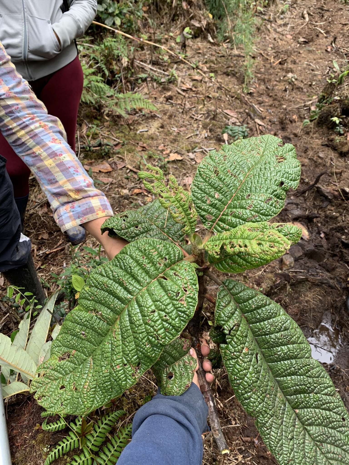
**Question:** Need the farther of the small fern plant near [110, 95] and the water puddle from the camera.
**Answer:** The small fern plant

